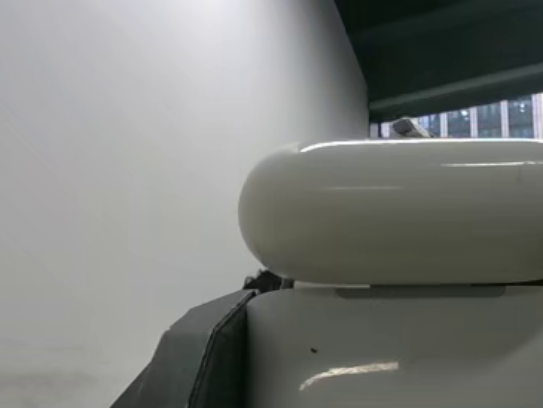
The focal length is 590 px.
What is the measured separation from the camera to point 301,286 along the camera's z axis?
94 millimetres

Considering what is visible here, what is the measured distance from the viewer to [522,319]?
8.2 centimetres

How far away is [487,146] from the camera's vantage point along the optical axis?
0.265ft

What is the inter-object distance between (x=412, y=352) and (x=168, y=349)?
35mm

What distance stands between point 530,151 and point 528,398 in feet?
0.114

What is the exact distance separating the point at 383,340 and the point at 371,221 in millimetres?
18

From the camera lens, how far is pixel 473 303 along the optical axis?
8.4 cm

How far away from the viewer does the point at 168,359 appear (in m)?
0.075

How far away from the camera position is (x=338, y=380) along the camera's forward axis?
8.2 cm

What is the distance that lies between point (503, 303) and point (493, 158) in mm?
22

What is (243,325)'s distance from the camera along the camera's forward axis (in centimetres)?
9.0

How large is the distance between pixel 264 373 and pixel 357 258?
2.2 centimetres

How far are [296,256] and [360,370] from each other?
0.019 m

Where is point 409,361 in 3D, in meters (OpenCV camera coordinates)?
(0.020, 0.023, 0.082)

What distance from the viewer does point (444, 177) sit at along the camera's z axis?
8.0 cm

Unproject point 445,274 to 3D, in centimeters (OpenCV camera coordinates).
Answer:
(2.5, 1.0, 8.3)

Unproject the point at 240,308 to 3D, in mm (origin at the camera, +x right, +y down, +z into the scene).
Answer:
(-5, 16, 91)

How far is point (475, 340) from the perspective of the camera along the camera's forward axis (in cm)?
8.2
